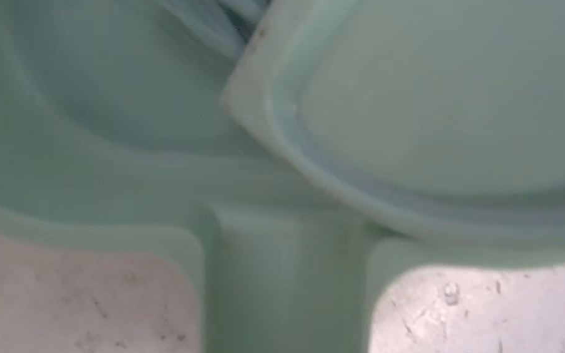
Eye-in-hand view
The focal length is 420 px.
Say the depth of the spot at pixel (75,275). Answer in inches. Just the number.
4.1

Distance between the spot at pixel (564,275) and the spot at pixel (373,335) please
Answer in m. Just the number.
0.047

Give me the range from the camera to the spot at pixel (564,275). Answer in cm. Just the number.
10.0

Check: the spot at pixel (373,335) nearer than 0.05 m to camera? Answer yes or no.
no

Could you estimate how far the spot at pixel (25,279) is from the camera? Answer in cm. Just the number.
10.5

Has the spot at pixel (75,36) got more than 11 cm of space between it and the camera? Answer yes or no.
no

